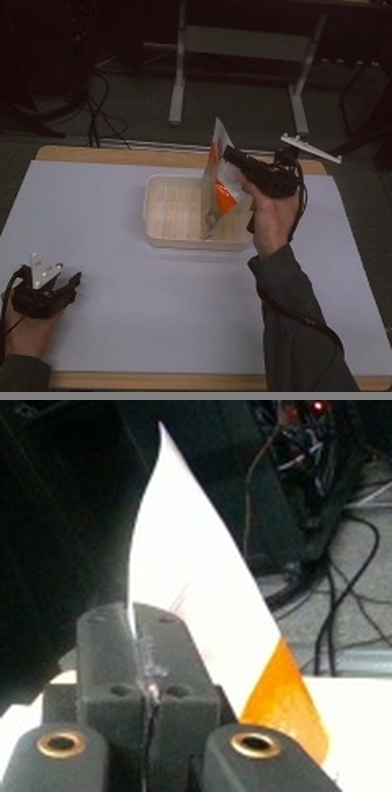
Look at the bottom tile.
### If you measured straight from the spot at 77,419 to the spot at 141,443 with a ruler, what would you get?
[A] 1.0ft
[B] 0.7ft
[B] 0.7ft

### Q: distance between the spot at 372,459 and the spot at 14,576?
[A] 1.0ft
[B] 4.2ft
[C] 8.9ft
[D] 2.0ft
[B] 4.2ft

### For this image, is the spot at 141,443 less than 10ft away from the camera?
[A] No
[B] Yes
[B] Yes

### Checking: how far is the spot at 77,419 from my camera right now?
[A] 1.0ft
[B] 2.3ft
[C] 10.7ft
[D] 4.9ft
[D] 4.9ft

### Can you tell how far the spot at 14,576 is from the camera?
[A] 4.7ft
[B] 2.9ft
[A] 4.7ft

